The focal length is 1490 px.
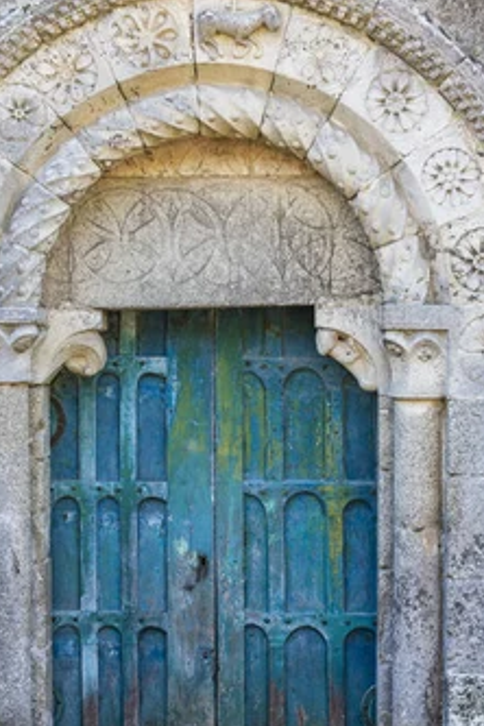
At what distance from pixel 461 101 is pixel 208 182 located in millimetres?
1008

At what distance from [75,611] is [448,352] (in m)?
1.78

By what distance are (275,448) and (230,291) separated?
2.11ft

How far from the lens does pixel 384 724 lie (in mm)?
5461

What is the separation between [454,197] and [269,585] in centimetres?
166

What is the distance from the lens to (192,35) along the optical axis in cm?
522

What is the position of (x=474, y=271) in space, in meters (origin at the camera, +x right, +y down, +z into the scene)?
(0.80, -0.31, 5.18)

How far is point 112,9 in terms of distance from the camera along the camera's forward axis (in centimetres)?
521

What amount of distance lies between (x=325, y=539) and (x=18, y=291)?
59.3 inches

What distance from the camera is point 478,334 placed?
5189 millimetres

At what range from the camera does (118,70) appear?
524 centimetres

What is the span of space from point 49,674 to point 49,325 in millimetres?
1312

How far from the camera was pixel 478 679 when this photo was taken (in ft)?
17.0

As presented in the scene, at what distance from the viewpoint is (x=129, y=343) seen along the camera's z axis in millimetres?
5767

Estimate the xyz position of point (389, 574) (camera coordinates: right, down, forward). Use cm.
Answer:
(54, 78, 547)

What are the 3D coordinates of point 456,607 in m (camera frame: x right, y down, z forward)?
(0.76, 0.86, 5.21)

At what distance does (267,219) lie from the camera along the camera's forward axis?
5567 millimetres

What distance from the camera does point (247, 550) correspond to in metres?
5.75
